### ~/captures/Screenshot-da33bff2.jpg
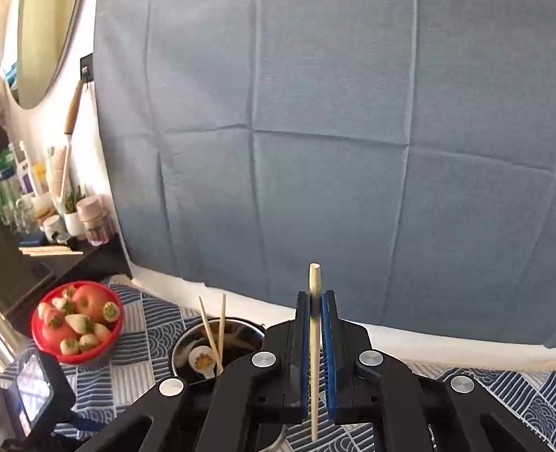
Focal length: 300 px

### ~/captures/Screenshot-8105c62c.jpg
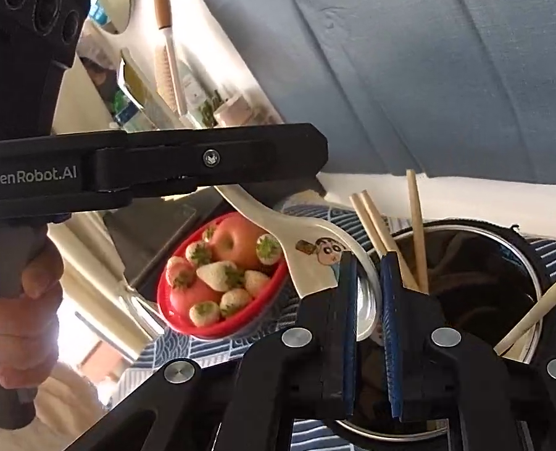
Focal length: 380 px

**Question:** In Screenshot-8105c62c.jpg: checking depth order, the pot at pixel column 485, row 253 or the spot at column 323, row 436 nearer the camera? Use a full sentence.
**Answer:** Of the pot at pixel column 485, row 253 and the spot at column 323, row 436, the lower depth value goes to the pot at pixel column 485, row 253.

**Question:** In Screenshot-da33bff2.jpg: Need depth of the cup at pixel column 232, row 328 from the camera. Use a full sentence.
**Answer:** The cup at pixel column 232, row 328 appears at a camera distance of 30 cm.

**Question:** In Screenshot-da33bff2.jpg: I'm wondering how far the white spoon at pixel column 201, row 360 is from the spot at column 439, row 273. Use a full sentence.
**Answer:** Going straight from the spot at column 439, row 273 to the white spoon at pixel column 201, row 360 covers 33 cm.

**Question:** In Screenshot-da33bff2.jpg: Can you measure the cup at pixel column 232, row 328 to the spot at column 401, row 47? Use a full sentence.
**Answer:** A string stretched from the cup at pixel column 232, row 328 to the spot at column 401, row 47 would measure 37 cm.

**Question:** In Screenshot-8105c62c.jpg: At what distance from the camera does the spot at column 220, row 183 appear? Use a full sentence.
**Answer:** The distance between the lens and the spot at column 220, row 183 is 12 cm.

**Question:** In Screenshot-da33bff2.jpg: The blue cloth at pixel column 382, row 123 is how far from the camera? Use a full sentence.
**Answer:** Measured from the camera, the blue cloth at pixel column 382, row 123 is 32 cm away.

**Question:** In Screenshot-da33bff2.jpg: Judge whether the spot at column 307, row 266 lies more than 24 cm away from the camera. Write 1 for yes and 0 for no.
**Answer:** 1

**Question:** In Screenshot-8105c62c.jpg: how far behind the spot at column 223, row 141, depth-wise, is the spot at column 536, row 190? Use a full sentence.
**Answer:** The front-to-back separation from the spot at column 223, row 141 back to the spot at column 536, row 190 is 20 cm.

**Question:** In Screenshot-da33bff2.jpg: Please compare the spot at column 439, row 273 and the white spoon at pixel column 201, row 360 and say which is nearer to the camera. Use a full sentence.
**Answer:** In the comparison between the spot at column 439, row 273 and the white spoon at pixel column 201, row 360, the closer to the camera is the white spoon at pixel column 201, row 360.

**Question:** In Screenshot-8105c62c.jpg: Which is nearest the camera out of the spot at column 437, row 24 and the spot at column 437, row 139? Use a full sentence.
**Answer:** Between the spot at column 437, row 24 and the spot at column 437, row 139, the one that comes first in depth is the spot at column 437, row 24.

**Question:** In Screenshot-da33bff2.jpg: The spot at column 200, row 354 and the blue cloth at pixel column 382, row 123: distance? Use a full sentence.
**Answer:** distance from the spot at column 200, row 354 to the blue cloth at pixel column 382, row 123 is roughly 34 cm

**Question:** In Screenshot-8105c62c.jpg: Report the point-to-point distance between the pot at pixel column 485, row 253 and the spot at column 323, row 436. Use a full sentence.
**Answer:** Taking depth into account, the pot at pixel column 485, row 253 and the spot at column 323, row 436 are 23 cm apart.

